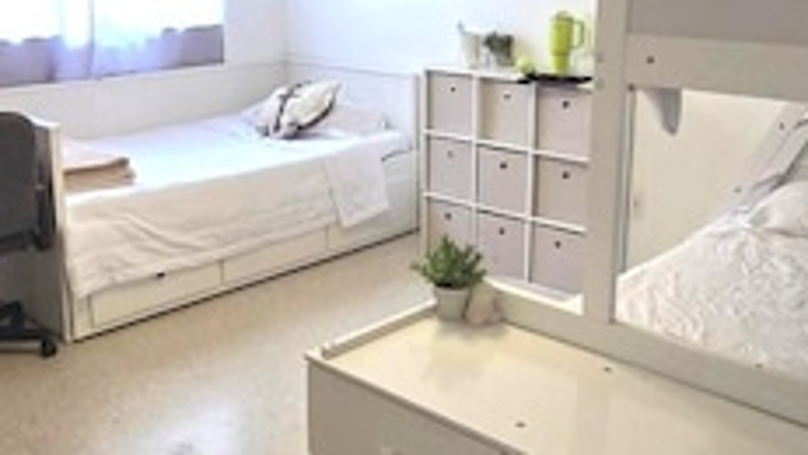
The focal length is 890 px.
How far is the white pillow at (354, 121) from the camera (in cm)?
453.1
